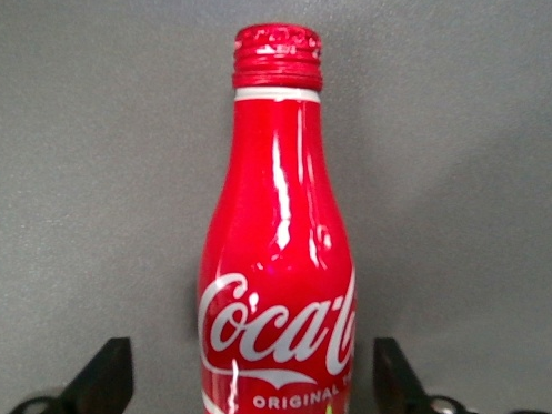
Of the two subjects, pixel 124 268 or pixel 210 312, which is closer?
pixel 210 312

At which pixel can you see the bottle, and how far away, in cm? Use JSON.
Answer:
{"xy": [277, 268], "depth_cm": 11.8}

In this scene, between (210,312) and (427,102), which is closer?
(210,312)

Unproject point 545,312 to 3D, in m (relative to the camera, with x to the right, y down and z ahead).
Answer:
(0.107, 0.042, 0.170)

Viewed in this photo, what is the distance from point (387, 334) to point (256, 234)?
0.084 meters

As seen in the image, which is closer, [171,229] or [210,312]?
[210,312]

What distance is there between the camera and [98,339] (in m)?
0.176

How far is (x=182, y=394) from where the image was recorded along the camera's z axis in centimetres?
17.8

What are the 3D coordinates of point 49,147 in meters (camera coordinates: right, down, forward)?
(-0.089, -0.024, 0.166)

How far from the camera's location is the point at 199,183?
16.7 cm

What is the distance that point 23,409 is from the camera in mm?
98

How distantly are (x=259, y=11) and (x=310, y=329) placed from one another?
0.115m

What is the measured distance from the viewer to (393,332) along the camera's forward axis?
0.172 m

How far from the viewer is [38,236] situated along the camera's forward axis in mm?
171

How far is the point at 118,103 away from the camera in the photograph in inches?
6.44

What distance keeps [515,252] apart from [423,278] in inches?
1.46

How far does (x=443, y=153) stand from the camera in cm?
16.3

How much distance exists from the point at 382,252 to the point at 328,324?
5.5cm
